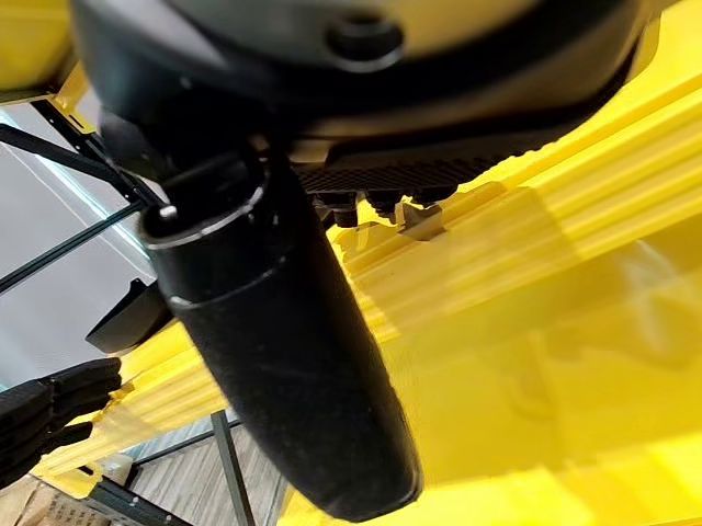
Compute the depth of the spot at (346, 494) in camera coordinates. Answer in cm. The depth is 7.6 cm.
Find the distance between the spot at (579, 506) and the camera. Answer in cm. About 32.5 cm.
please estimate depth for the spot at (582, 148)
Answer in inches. Looks like 5.0 in.
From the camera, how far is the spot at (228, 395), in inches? The camera is 2.5 in from the spot at (228, 395).
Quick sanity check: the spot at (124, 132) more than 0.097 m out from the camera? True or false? False.
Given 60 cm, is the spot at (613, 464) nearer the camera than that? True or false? True.
